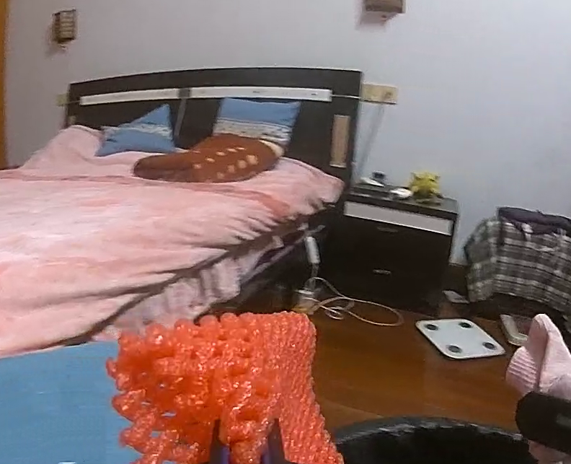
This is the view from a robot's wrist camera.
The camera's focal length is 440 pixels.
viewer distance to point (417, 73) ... 1.99 m
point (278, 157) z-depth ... 1.95 m
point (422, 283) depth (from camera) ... 1.81 m
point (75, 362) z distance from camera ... 0.44 m
